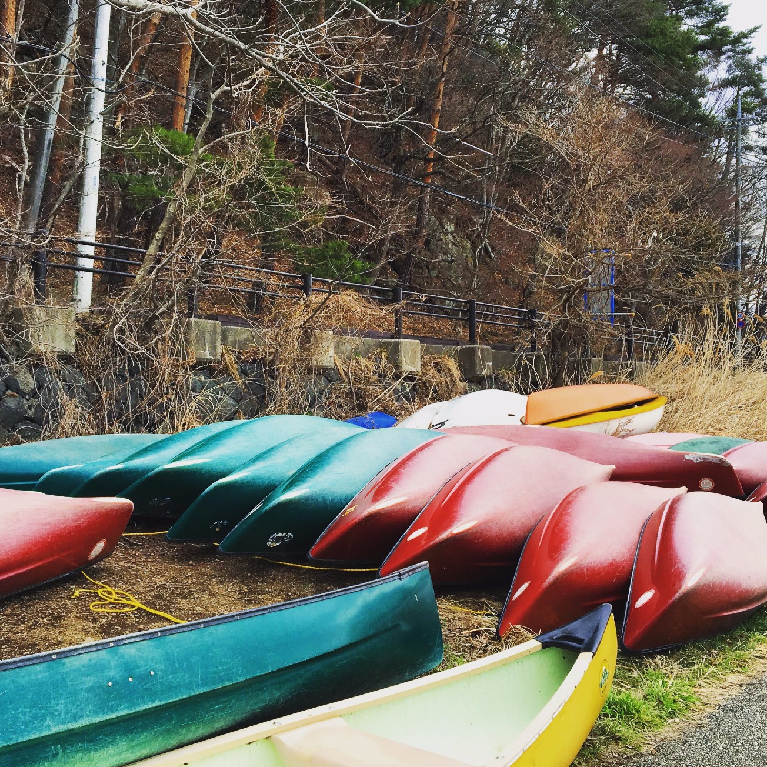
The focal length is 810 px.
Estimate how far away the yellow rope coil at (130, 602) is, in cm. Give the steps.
Opposite edges: (82, 572), (186, 622)
True size ≈ 39.4 cm
Size in the image = √((186 - 82)² + (622 - 572)²) = 115 px
Distance from the camera = focal length · true size / size in the image = 810 · 39.4 / 115 = 277.5 cm
